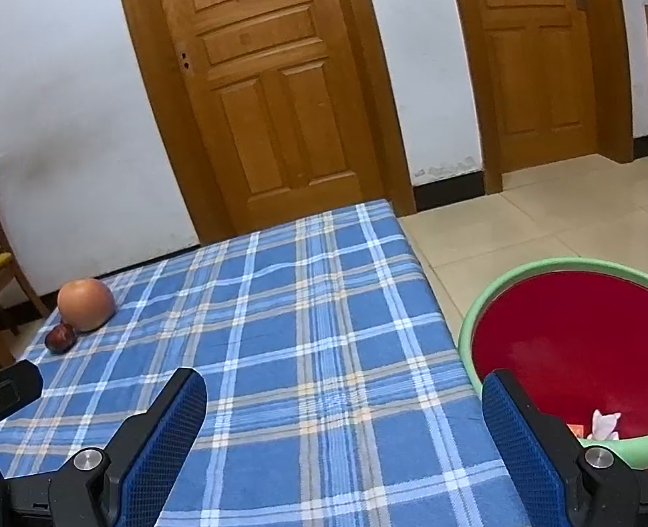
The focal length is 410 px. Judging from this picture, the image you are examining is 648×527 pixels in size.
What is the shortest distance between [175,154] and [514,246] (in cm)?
140.0

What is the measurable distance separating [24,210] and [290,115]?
1397mm

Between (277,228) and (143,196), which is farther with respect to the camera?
(143,196)

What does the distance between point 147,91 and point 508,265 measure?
1536 millimetres

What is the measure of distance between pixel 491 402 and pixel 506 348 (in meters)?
0.306

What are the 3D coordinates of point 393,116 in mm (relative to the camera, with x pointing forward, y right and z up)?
(1623, 285, 609)

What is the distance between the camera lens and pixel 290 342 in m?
0.353

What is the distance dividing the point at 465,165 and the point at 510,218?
13.39 inches

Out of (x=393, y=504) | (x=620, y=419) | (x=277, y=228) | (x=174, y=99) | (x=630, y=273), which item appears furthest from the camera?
(x=174, y=99)

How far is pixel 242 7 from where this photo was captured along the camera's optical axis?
5.103 feet

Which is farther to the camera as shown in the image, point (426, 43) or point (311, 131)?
point (311, 131)

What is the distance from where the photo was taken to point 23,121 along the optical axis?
1.438 m

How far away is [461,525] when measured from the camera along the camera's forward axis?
177 millimetres

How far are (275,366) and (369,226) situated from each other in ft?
0.777

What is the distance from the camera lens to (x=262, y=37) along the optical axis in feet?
5.341

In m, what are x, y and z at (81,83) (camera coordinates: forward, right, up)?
(1.416, -1.039, 0.754)

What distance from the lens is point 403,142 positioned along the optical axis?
5.502 feet

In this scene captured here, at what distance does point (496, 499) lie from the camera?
183mm

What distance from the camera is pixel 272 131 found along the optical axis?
1.837m

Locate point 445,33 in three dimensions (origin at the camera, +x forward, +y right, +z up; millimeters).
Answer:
(1460, 487, 947)

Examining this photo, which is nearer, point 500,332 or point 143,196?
point 500,332

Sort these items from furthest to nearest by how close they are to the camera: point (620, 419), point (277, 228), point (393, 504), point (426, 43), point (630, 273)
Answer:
1. point (426, 43)
2. point (277, 228)
3. point (620, 419)
4. point (630, 273)
5. point (393, 504)

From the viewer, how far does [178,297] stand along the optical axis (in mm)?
484
